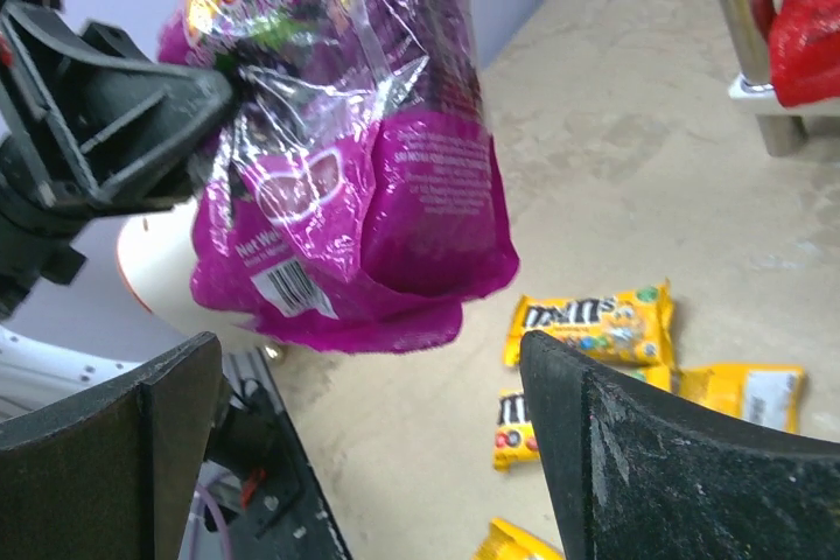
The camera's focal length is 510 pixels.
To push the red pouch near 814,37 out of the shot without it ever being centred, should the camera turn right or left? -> left
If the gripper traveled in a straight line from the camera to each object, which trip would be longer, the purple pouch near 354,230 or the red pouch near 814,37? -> the red pouch
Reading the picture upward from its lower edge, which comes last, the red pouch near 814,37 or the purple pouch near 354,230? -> the red pouch
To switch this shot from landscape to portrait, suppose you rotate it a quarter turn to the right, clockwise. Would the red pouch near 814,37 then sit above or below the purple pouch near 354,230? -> below
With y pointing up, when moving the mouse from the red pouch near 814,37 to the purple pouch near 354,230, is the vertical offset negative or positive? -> negative
